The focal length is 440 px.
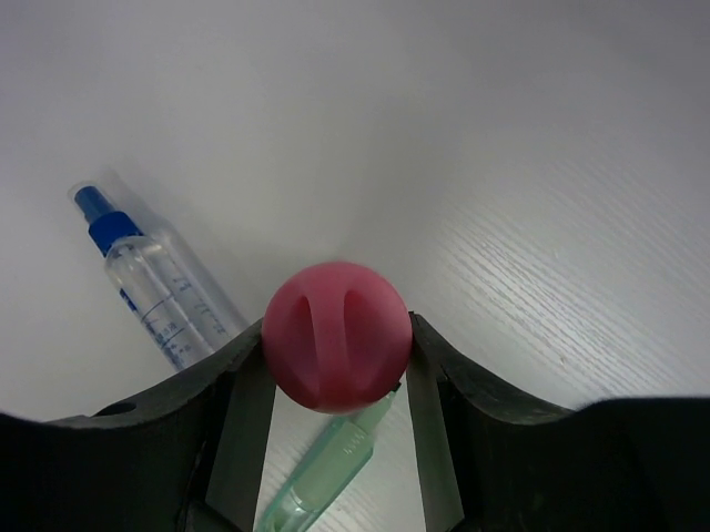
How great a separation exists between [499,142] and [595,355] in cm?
12.5

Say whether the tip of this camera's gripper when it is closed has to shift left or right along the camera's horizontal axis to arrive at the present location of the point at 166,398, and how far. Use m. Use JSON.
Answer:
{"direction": "left", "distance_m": 0.030}

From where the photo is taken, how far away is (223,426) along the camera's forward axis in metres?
0.086

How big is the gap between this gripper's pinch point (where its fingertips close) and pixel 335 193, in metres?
0.112

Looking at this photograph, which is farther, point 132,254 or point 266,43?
point 266,43

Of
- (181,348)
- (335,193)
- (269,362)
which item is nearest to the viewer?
(269,362)

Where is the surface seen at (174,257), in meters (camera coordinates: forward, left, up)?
(0.245, 0.102, 0.006)

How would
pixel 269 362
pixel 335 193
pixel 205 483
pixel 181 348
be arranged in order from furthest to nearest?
pixel 335 193 → pixel 181 348 → pixel 269 362 → pixel 205 483

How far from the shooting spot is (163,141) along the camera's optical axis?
0.250m

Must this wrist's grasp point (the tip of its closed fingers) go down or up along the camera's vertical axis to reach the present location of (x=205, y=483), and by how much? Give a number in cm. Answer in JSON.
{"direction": "down", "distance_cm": 1.9}

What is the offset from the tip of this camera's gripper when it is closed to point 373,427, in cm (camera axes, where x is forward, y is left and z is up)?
(7.9, -1.4, -6.3)

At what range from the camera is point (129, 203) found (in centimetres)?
25.0

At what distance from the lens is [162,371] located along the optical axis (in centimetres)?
24.4

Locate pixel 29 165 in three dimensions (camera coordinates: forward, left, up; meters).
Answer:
(0.255, 0.193, 0.061)

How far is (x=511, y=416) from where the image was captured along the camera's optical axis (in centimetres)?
6.7

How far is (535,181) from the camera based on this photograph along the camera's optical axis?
0.237 m

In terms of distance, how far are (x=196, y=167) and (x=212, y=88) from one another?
0.047 meters

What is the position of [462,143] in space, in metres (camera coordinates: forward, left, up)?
(0.240, -0.058, 0.069)

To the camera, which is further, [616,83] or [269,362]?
[616,83]

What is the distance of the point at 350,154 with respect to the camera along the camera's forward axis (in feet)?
0.799

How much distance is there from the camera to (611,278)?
0.232 metres

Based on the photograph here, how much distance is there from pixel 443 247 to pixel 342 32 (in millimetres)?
135

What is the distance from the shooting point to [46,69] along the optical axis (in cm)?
25.7

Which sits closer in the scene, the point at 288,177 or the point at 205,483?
the point at 205,483

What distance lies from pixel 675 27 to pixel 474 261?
169 millimetres
